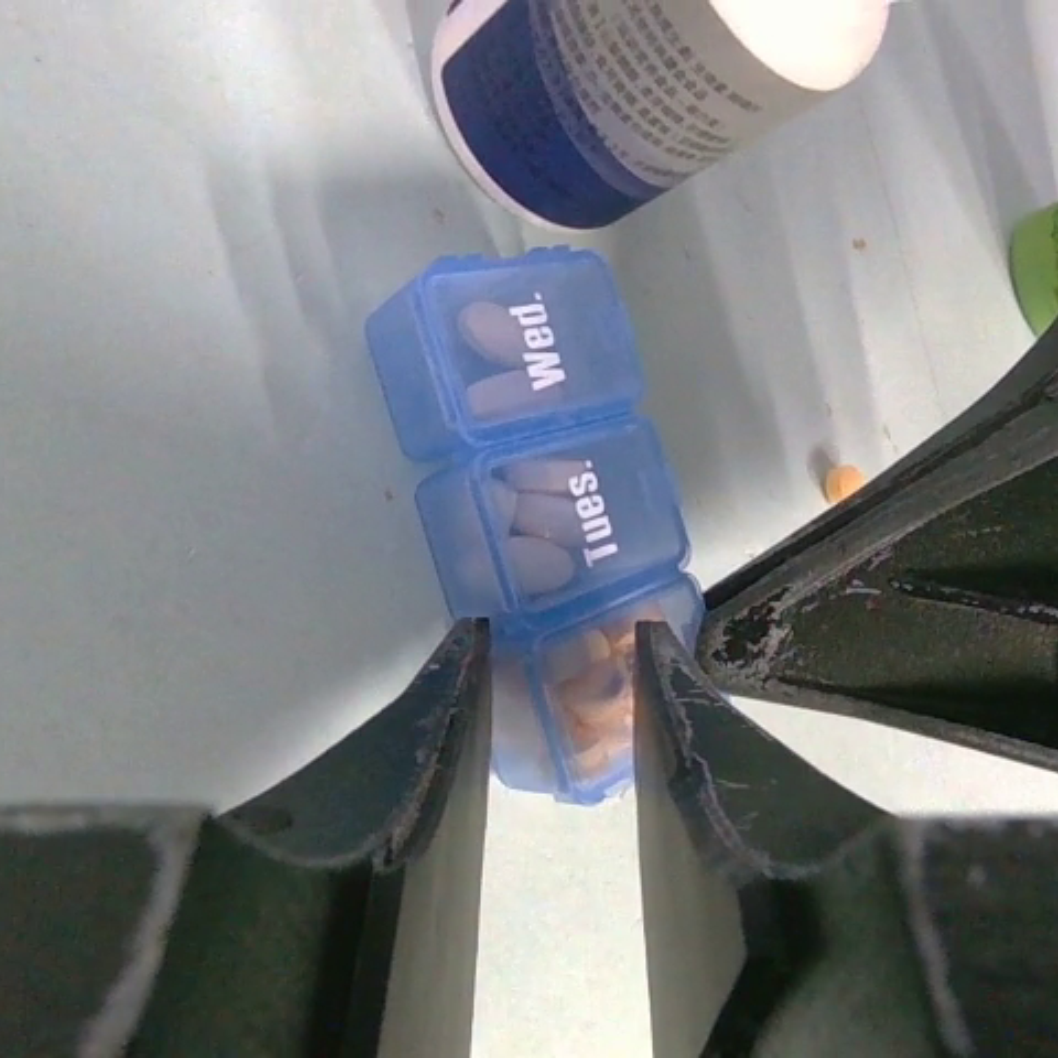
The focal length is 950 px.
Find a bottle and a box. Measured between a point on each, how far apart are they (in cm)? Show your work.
Bottle: at (596, 93), depth ≈ 14.8 cm
Box: at (499, 340), depth ≈ 14.7 cm
Gap across the image ≈ 4.2 cm
Depth gap = 14.8 - 14.7 = 0.1 cm
Distance = √(gap across the image² + depth gap²) = √(4.2² + 0.1²) = 4.2 cm
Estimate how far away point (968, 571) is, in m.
0.153
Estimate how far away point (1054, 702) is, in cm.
15.7
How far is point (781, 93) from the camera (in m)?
0.142
